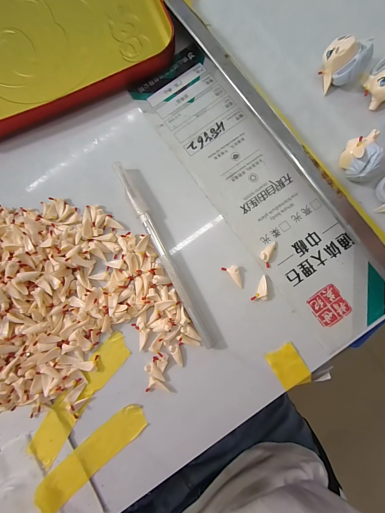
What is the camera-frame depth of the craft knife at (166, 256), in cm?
15.8
